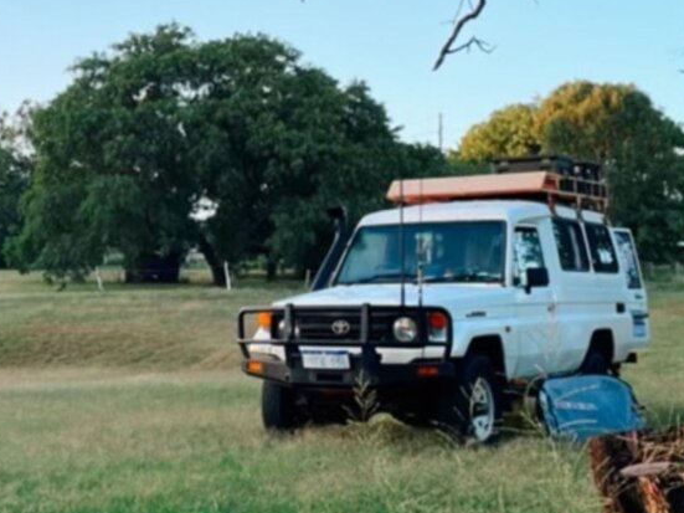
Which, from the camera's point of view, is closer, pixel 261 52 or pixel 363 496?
pixel 363 496

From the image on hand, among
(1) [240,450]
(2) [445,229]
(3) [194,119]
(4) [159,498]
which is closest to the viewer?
(4) [159,498]

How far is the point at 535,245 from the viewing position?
39.4ft

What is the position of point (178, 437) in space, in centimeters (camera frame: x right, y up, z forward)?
(-152, -168, 1080)

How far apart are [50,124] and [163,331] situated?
20.7m

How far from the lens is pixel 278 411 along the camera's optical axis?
1101 centimetres

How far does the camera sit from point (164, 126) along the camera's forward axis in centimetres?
4451

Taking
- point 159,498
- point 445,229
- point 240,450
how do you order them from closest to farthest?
point 159,498, point 240,450, point 445,229

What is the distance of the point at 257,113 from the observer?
45043 mm

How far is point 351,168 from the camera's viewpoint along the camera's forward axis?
44350mm

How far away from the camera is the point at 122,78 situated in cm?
4566

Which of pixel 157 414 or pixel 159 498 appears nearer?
pixel 159 498

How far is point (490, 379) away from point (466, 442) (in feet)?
2.85

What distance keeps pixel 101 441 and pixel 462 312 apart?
3399 mm

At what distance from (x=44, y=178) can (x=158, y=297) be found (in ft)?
38.6

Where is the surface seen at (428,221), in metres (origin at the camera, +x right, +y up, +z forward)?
(0.84, 0.35, 11.86)

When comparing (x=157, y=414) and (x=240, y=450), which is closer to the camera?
(x=240, y=450)

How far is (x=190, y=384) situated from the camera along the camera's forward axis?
18.2 metres

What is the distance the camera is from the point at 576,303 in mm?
12734

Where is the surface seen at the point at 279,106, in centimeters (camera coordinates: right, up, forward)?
(-241, 583, 4543)

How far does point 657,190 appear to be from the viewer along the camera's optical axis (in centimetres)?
5592

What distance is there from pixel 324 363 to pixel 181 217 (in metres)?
35.9

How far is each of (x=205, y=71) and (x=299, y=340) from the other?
37784mm
